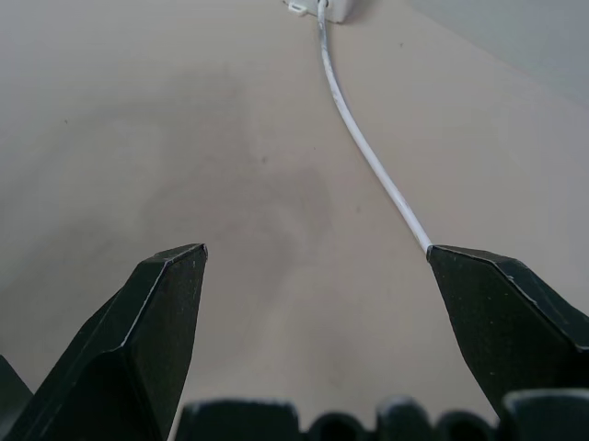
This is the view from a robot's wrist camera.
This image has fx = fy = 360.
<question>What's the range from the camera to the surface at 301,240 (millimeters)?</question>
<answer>207 mm.</answer>
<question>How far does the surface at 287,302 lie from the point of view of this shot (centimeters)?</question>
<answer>Depth: 18.8 cm.</answer>
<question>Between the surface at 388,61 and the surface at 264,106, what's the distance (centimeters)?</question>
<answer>My estimate is 11.1 cm.</answer>
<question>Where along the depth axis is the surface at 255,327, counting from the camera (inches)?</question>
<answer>The surface at 255,327 sits about 7.0 in away.</answer>
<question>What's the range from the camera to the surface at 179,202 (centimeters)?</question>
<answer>Somewhere near 20.9 cm.</answer>
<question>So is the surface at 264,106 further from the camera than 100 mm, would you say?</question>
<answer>yes</answer>
